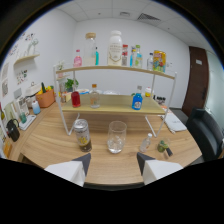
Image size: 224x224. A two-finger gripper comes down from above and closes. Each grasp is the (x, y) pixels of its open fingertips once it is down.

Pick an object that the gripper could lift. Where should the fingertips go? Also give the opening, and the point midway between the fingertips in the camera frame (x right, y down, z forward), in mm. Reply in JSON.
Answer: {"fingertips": [[71, 132], [91, 128]], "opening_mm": 74, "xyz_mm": [-111, 64, 300]}

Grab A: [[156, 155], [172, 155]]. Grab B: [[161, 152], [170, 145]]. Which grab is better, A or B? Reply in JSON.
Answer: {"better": "B", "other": "off_balance"}

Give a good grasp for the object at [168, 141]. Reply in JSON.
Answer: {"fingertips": [[155, 146], [170, 146]]}

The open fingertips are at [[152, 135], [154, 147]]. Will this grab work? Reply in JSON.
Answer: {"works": false, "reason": "slips"}

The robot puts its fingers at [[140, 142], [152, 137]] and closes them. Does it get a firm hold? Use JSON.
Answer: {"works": true}

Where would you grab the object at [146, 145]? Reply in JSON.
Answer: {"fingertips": [[142, 139], [152, 141]]}

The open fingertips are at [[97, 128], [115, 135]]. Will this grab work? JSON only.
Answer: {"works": false, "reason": "finger_hits_object"}

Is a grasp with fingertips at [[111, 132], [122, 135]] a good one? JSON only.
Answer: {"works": false, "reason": "too_narrow"}

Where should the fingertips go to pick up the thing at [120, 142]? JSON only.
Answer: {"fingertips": [[106, 131], [128, 133]]}

